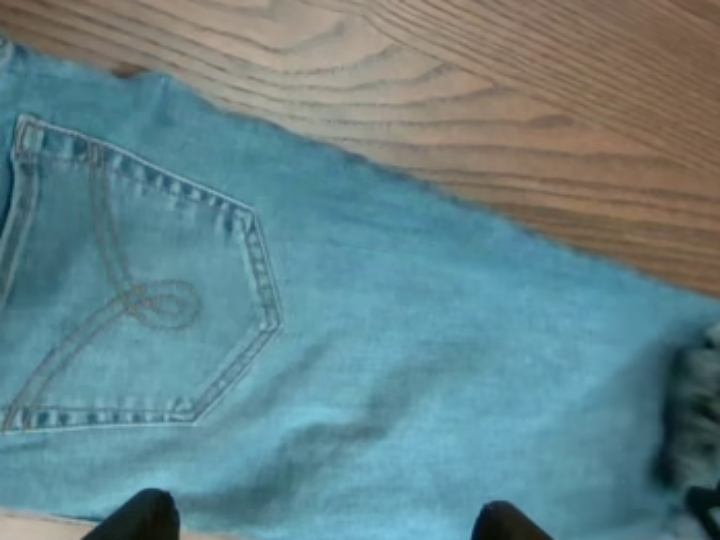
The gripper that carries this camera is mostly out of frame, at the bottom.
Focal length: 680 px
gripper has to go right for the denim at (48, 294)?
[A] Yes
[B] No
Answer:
B
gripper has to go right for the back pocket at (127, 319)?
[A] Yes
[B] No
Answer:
B
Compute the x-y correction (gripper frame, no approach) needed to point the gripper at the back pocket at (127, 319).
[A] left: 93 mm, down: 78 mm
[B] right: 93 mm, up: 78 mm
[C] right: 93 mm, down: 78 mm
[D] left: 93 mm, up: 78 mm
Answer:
A
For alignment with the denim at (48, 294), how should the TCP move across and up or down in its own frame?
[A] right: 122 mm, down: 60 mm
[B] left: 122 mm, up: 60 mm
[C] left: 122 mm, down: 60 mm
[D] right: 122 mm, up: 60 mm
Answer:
C
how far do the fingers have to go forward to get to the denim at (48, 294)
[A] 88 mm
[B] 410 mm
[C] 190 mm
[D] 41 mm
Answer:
C
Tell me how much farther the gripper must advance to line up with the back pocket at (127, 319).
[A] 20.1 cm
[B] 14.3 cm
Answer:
A
